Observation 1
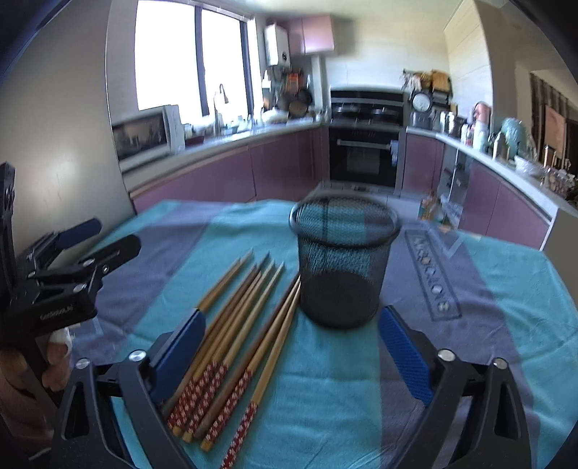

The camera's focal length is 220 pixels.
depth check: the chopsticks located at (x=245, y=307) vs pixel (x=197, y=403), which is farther The chopsticks located at (x=245, y=307).
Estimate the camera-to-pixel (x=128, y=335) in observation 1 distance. 176 mm.
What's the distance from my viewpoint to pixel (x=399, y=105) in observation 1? 1813 mm.
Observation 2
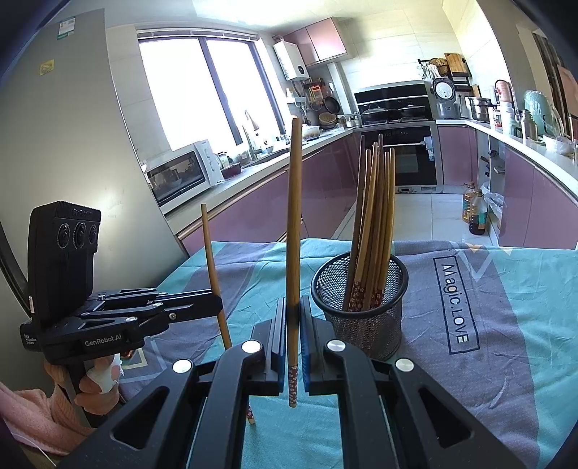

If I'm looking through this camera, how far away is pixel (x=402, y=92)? 1694 mm.
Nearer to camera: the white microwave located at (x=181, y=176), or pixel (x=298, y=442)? Pixel (x=298, y=442).
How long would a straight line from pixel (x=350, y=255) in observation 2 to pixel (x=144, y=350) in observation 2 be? 360 mm.
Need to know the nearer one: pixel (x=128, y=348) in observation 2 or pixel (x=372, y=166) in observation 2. Pixel (x=128, y=348) in observation 2.
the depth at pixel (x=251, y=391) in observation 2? 62 mm.
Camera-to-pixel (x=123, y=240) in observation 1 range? 120 mm.
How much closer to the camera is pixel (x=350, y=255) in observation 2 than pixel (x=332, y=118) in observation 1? 1907 mm.
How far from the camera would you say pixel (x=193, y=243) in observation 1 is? 309 mm.
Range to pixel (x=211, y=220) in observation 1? 353 mm.
